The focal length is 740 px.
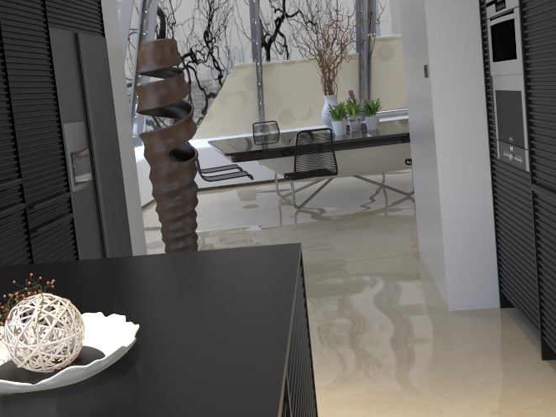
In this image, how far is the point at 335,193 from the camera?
9027mm

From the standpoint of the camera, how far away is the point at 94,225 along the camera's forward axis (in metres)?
4.56

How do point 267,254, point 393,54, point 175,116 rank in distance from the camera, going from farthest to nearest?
point 393,54
point 175,116
point 267,254

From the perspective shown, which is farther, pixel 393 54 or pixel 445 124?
pixel 393 54

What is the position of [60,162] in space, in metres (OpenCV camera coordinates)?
(-1.23, -0.26, 4.09)

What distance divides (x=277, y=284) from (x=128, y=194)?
12.4 feet

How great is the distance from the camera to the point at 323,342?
3869 mm

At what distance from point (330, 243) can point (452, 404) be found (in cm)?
323

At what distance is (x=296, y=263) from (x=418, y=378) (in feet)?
5.27

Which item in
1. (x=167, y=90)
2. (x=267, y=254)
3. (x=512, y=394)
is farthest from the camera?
(x=167, y=90)

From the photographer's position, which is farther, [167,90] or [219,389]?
[167,90]

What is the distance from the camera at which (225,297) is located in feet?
5.50

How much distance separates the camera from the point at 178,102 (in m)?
6.32

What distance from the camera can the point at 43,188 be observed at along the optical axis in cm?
386

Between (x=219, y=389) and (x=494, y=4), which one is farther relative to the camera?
(x=494, y=4)

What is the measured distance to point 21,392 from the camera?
3.95ft

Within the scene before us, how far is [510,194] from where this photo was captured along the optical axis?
147 inches

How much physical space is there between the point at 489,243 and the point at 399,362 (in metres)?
1.00

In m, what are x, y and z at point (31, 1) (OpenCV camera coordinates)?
(-1.32, -1.11, 3.85)

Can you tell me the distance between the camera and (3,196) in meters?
3.39

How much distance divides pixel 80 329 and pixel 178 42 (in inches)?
369

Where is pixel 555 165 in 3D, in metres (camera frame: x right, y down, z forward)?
(1.06, -0.17, 2.93)

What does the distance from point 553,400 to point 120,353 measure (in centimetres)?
225
